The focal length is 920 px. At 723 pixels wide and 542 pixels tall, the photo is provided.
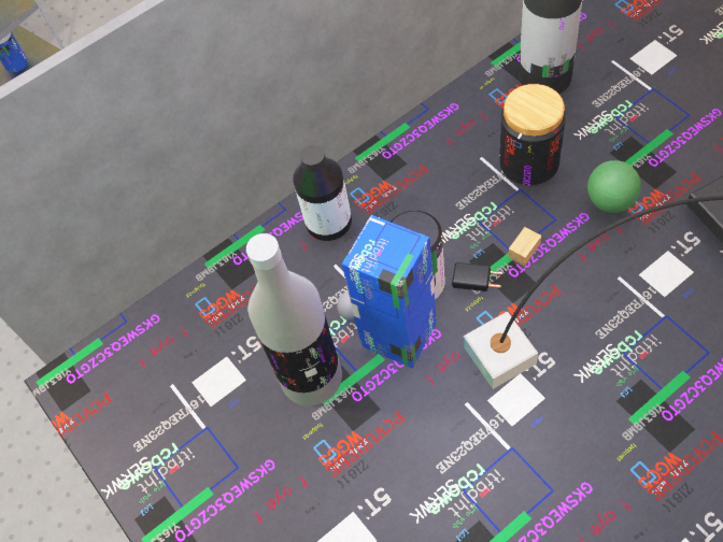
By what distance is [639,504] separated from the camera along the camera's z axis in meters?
1.003

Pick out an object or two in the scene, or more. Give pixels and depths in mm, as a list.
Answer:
- box [392,289]: 955 mm
- bottle [322,195]: 1131 mm
- ball [613,186]: 1143 mm

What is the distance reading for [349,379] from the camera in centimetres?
111.6

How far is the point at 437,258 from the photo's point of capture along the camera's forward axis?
1.079 m

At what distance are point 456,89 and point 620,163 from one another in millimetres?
285

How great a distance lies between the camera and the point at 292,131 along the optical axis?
1.714 meters

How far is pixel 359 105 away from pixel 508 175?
63.3cm

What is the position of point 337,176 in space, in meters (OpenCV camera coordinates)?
(-0.030, -0.116, 1.136)

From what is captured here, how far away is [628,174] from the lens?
3.760 ft

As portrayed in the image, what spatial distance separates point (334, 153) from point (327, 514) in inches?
37.78

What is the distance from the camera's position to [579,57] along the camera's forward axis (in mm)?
1333

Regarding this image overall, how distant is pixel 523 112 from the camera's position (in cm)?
114.1

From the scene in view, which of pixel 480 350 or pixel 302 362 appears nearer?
pixel 302 362

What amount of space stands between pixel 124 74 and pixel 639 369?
841 mm

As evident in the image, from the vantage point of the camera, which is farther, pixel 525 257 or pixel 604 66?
pixel 604 66

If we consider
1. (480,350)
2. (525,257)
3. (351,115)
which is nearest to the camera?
(480,350)

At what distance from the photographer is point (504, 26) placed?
193.8cm

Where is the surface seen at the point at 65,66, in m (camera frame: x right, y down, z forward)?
(-0.412, -0.285, 1.289)
